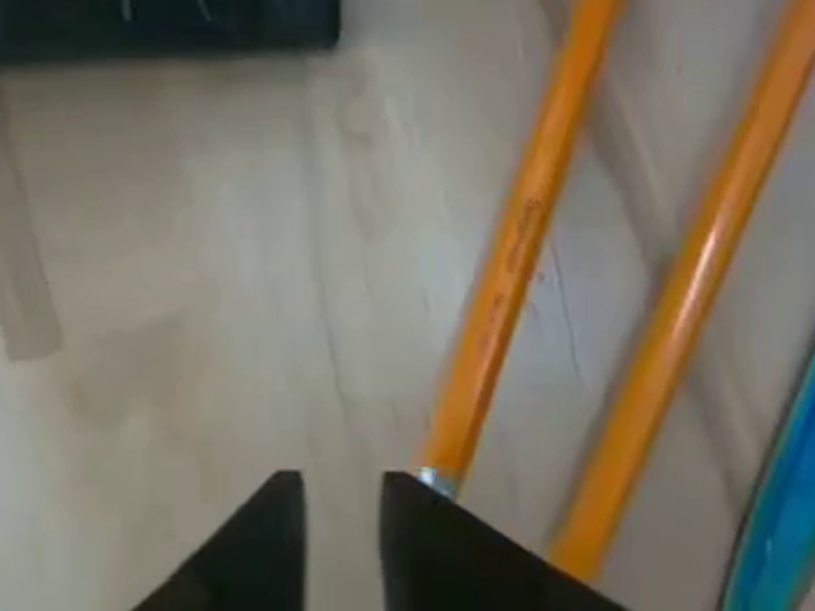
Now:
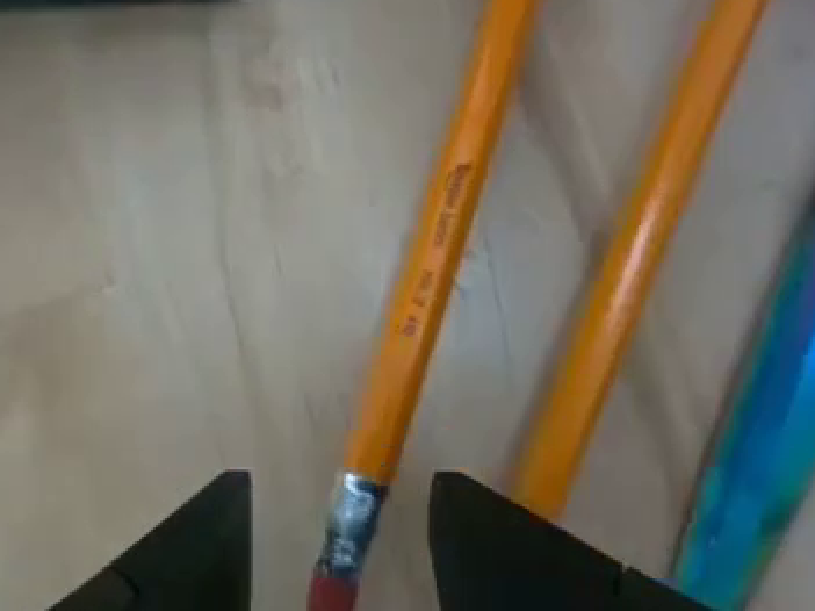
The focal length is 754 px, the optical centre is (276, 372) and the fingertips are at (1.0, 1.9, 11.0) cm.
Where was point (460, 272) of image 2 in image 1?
[531, 291]
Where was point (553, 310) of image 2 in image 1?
[620, 329]
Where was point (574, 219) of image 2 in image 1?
[640, 248]
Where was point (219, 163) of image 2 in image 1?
[315, 197]
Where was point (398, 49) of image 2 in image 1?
[476, 96]
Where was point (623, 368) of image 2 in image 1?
[686, 381]
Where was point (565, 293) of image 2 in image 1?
[631, 315]
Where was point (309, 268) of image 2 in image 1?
[395, 292]
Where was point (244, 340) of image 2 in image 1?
[336, 355]
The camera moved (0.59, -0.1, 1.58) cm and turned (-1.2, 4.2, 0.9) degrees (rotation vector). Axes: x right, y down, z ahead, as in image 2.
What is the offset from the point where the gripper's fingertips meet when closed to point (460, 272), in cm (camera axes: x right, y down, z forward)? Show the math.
Same point in image 1: (531, 291)
Lens distortion: small, but there's too little parallax to triangulate reliably
Estimated depth ≈ 12.3 cm
Right of the camera = (x - centre x) * depth / focal length = (460 - 276) * 12.3 / 754 = 3.0 cm
Down from the camera = (y - centre y) * depth / focal length = (272 - 372) * 12.3 / 754 = -1.6 cm
From the fingertips = (right, down, depth) - fingertips = (3.0, -1.6, 12.3) - (1.0, 1.9, 11.0) = (2.0, -3.5, 1.3) cm
Between the fingers? no
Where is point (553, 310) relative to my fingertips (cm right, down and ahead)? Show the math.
Same point in image 1: (620, 329)
Lens distortion: small
Without the rotation = (620, 329) rotated by (1.2, -4.2, -0.9) degrees = (555, 310)
Parallax in x = 555 - 553 = 2 px, too small to triangulate
Estimated depth ≈ 12.1 cm
Right of the camera = (x - centre x) * depth / focal length = (553 - 276) * 12.1 / 754 = 4.4 cm
Down from the camera = (y - centre y) * depth / focal length = (310 - 372) * 12.1 / 754 = -1.0 cm
From the fingertips = (right, down, depth) - fingertips = (4.4, -1.0, 12.1) - (1.0, 1.9, 11.0) = (3.4, -2.9, 1.1) cm
Between the fingers? no
